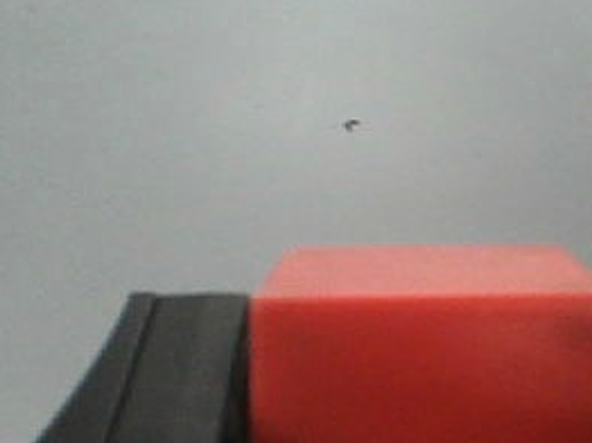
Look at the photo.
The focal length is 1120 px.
Could you estimate how much farther the spot at pixel (342, 28) is from the camera than the spot at pixel (536, 263) in m? Reply in plain English. By about 1.5 m.
depth from camera for the spot at pixel (516, 132)
Give it in m. Reply in plain English. It's about 1.5 m away.
If I drew a straight line from the spot at pixel (536, 263) to the spot at pixel (270, 39), how long would it be in m? Reply in plain English. ~1.5 m
the spot at pixel (127, 267) or the spot at pixel (538, 12) nearer to camera
Reply in plain English. I'd say the spot at pixel (127, 267).
What's the depth of the spot at pixel (270, 39) in this frame in m? Reply in plain English. Maybe 1.6 m.
Find the distance between the spot at pixel (410, 71) and the camera. Give it in m. Reply in plain English. Looks like 1.5 m.
How far apart, point to point, are the spot at pixel (410, 71) and the spot at pixel (516, 132) in m? Reply in plain English. Looks like 0.2 m.
